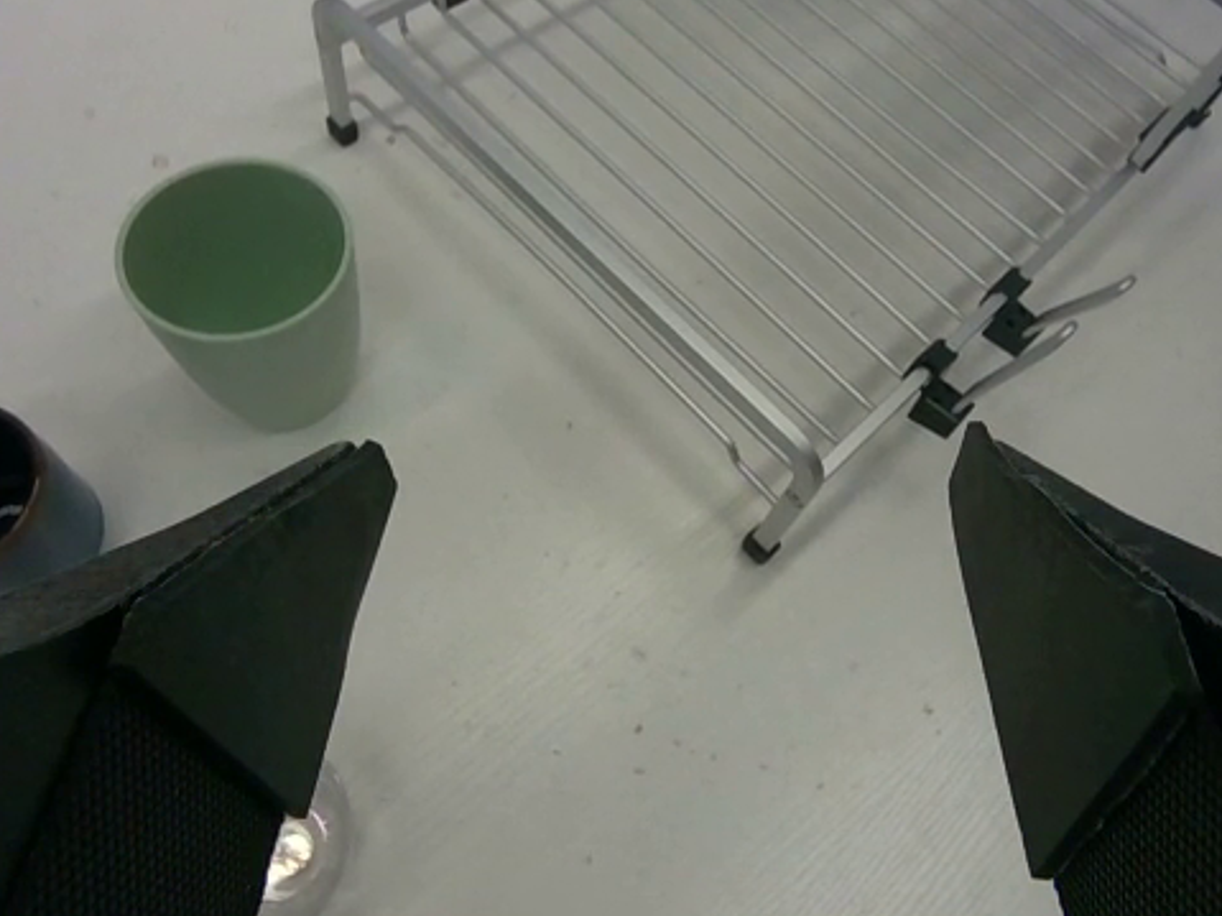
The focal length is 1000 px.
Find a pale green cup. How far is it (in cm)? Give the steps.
Position in the image: (241, 246)
Edges: (177, 176), (344, 398)
Size in the image = √((344 - 177)² + (398 - 176)²) = 278 px
Real size ≈ 11.2 cm
Distance from the camera = focal length × real size / size in the image = 1000 × 11.2 / 278 = 40.3 cm
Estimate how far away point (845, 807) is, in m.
0.397
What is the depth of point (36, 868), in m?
0.076
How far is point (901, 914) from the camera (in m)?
0.382
